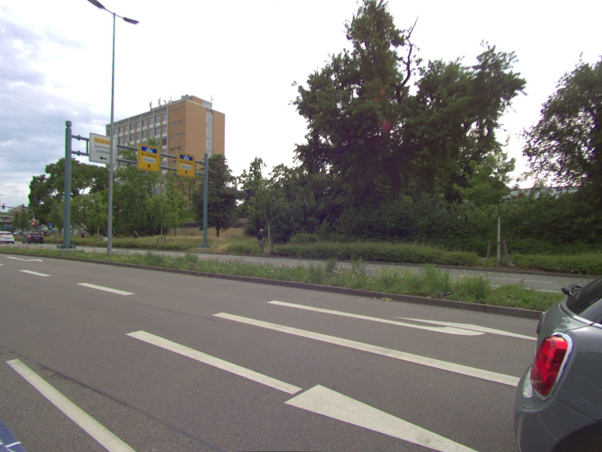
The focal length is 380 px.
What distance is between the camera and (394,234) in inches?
1176

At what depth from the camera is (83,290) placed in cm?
938

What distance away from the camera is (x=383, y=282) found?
8.86m

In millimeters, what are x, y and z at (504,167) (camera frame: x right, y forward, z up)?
(8835, 16853, 2490)

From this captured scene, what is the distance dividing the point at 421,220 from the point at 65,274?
20816mm

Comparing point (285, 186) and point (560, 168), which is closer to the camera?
point (560, 168)

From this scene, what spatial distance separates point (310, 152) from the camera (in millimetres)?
30281

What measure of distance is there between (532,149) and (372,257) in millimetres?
11252

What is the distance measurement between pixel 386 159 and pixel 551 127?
11014mm

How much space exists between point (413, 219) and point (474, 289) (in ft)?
61.6

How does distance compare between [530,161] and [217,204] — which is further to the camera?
[217,204]

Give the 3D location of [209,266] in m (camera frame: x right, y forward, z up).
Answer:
(-3.08, 12.37, -1.32)

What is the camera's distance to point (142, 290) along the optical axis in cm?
925

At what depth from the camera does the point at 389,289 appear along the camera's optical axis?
829cm

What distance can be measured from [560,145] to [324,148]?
16174 millimetres

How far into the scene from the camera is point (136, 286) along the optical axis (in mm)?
9829

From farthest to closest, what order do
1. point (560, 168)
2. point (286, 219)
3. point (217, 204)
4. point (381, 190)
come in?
point (217, 204) > point (381, 190) > point (286, 219) > point (560, 168)

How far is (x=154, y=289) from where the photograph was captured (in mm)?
9243

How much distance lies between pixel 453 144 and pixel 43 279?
77.1ft

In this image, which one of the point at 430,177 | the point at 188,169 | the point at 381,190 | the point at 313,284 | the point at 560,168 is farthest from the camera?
the point at 381,190

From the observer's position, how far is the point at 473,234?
930 inches

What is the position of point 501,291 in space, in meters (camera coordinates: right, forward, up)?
(4.00, 7.76, -1.28)

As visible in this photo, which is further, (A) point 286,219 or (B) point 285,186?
(B) point 285,186
